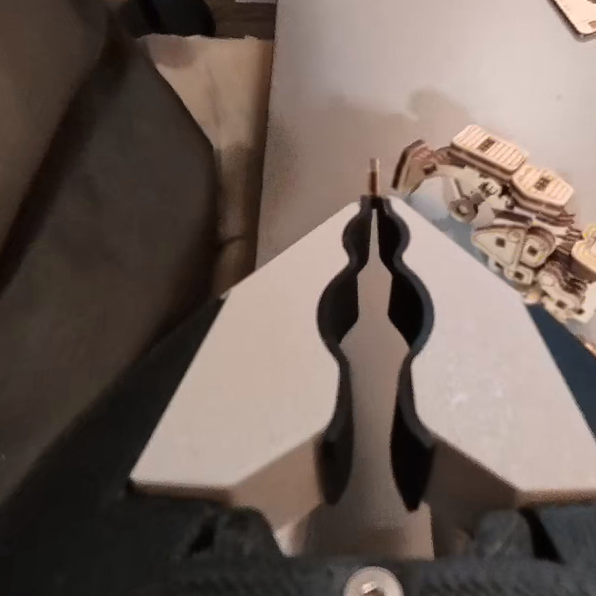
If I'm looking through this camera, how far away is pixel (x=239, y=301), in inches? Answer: Its depth is about 3.8 inches.
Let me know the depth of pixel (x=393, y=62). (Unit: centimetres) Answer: Around 21.8 centimetres.
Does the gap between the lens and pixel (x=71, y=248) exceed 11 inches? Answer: No
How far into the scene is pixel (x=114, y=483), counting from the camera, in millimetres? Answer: 71 millimetres or so.
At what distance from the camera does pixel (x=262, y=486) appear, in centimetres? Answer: Its depth is about 7.0 centimetres.
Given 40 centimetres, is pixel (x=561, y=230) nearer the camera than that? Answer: Yes
